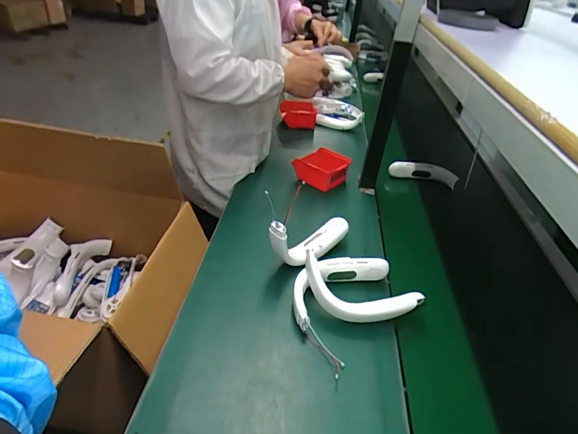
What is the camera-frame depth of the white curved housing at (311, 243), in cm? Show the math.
Opposite edges: (268, 235), (348, 230)
True size parallel to the image plane ≈ 16.6 cm
Apparent size = sqrt((348 - 268)^2 + (235 - 230)^2) = 80 px
Focal length ≈ 380 px
Depth = focal length * true size / apparent size = 380 * 16.6 / 80 = 78.9 cm
